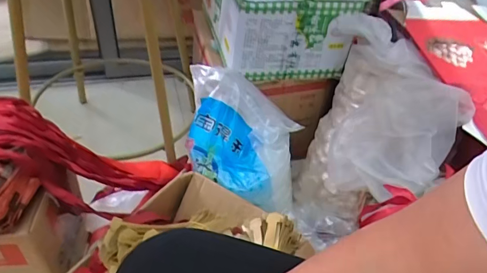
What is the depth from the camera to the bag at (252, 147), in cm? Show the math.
Edges: (191, 65), (288, 212)
Actual size across the line of sight ~ 39.7 cm
Size in pixels = sqrt((288 - 191)**2 + (212 - 65)**2) = 176 px
Focal length ~ 390 px
Depth = focal length * actual size / size in pixels = 390 * 39.7 / 176 = 88.0 cm
